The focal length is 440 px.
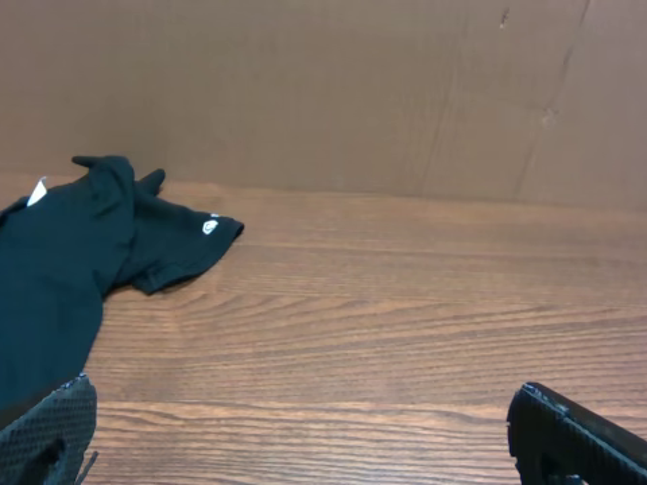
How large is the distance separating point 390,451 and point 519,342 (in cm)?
17.2

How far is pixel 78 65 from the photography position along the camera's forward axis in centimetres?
50.1

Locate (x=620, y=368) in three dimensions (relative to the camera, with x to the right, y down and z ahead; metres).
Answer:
(0.246, 0.104, 0.369)

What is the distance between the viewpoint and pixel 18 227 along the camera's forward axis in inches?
15.01

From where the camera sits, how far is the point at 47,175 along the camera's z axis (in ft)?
1.878

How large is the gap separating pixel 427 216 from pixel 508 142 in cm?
15.9

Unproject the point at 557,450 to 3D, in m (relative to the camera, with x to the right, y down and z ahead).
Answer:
(0.042, 0.038, 0.080)

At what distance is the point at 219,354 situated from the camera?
33.0 cm

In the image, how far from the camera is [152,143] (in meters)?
0.563

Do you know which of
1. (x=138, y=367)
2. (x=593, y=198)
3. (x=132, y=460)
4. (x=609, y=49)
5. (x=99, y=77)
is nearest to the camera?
(x=132, y=460)

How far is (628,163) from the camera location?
65.1 centimetres

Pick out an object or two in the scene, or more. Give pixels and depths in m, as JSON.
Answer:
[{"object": "brown cardboard wall", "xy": [318, 93], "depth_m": 0.548}]

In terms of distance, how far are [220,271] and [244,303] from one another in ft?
0.184

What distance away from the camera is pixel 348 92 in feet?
1.807

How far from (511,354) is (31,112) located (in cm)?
59.9

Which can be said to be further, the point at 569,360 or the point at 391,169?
the point at 391,169

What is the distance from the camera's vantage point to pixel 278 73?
0.529 meters

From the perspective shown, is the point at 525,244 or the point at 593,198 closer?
the point at 525,244
